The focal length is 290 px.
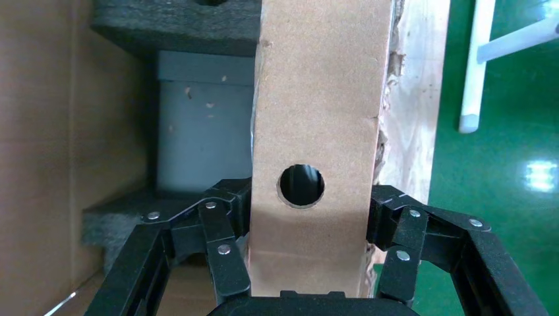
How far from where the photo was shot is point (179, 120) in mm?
427

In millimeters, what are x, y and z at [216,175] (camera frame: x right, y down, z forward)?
(-99, 22, 441)

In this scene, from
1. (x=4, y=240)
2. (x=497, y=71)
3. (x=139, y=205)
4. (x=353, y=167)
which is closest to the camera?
(x=353, y=167)

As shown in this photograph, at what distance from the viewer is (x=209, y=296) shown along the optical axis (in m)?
0.342

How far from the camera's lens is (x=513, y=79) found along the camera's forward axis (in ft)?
3.084

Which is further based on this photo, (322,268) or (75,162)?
(75,162)

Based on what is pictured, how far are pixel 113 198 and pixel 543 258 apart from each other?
54.19 inches

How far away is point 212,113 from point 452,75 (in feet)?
2.818

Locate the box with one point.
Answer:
(316, 99)

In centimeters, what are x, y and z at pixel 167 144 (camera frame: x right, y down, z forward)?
(-17.2, -2.5, 43.1)

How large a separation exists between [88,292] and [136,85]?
0.284 m

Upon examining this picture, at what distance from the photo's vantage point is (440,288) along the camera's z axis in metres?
0.904

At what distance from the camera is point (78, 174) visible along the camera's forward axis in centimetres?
32.6

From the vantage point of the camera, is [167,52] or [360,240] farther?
[167,52]

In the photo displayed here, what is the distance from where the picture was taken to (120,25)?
317 mm

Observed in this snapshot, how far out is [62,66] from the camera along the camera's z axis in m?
0.292

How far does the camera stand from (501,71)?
93.6 centimetres

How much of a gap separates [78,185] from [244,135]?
216 mm
